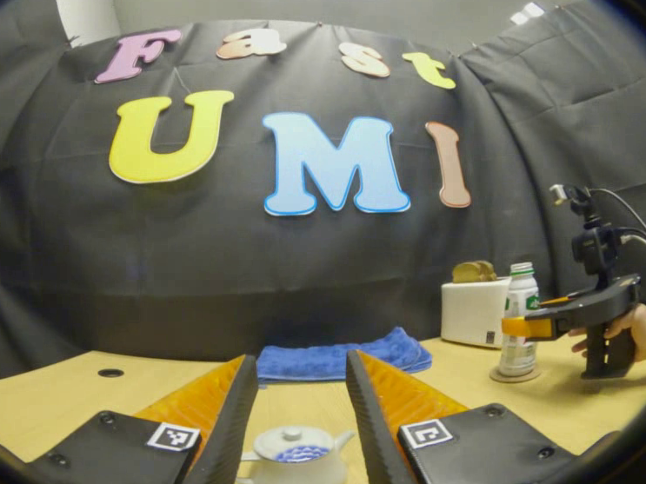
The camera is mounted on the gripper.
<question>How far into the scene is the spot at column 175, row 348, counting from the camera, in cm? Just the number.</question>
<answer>54.8</answer>
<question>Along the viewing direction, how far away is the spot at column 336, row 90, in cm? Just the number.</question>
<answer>77.0</answer>
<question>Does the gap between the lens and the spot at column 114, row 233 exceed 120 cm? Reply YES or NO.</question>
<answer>NO</answer>
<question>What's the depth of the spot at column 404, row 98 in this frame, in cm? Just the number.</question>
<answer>82.7</answer>
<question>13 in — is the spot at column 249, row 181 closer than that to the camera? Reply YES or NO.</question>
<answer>NO</answer>
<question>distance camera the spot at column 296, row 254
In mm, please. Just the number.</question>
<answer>626</answer>
